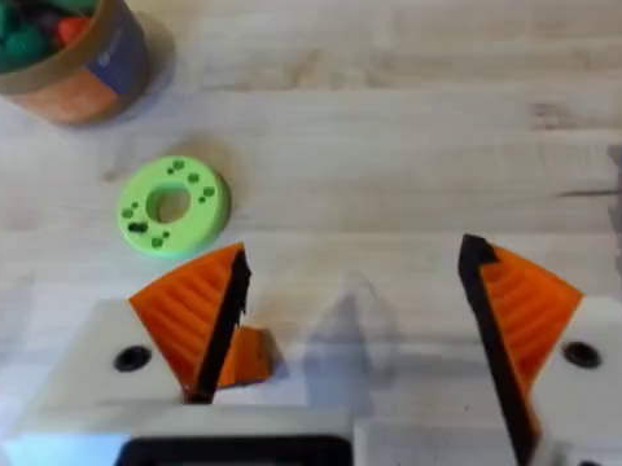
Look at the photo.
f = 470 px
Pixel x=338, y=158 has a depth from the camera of 16.4 in.
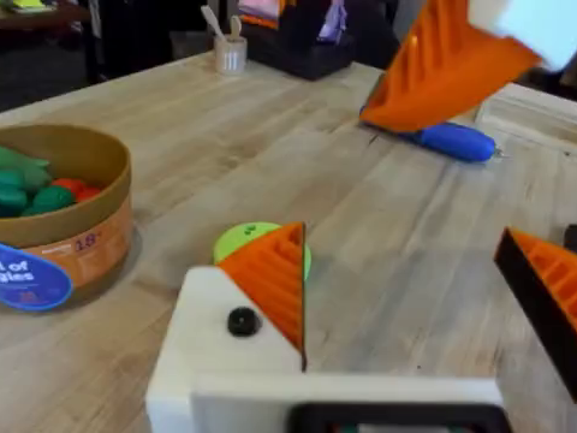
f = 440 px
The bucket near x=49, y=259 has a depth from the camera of 11.8 in.
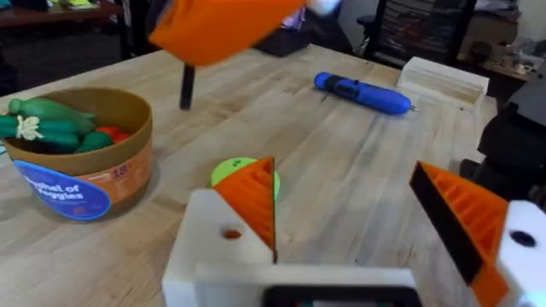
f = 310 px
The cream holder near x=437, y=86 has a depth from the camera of 30.0 in.
